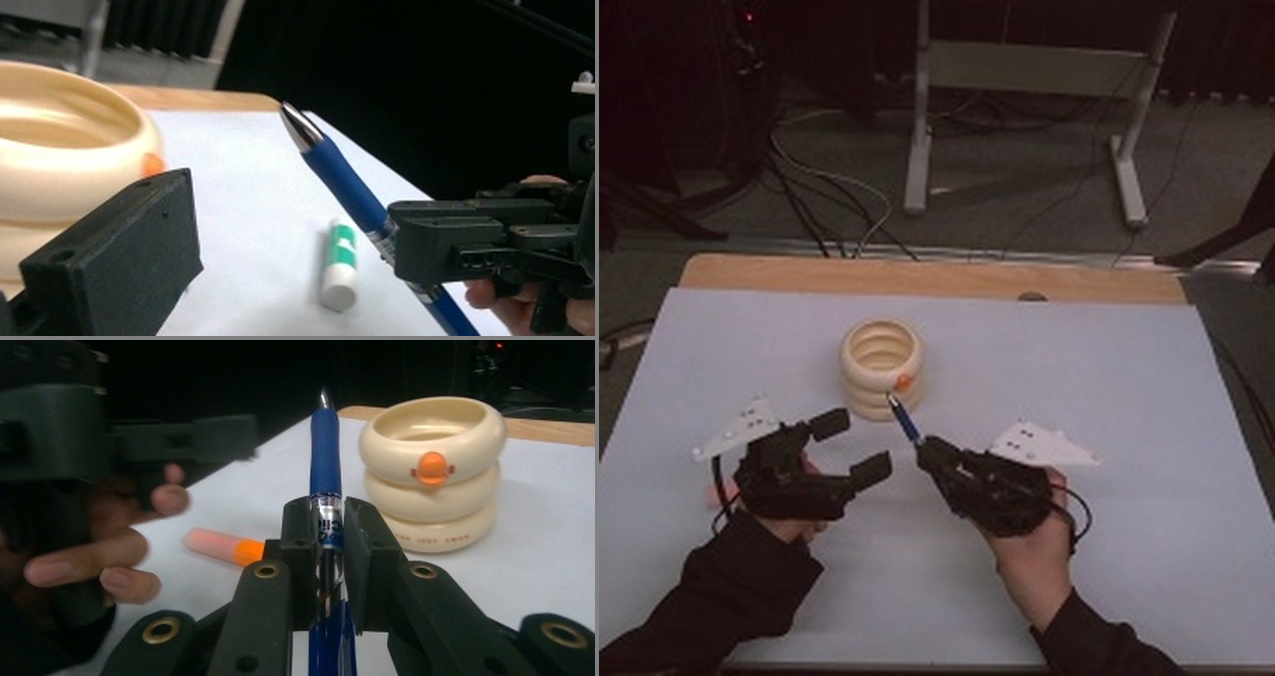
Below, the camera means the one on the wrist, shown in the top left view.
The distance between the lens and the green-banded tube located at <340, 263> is 30.5 centimetres.
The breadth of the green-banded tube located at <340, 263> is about 2.7 centimetres.
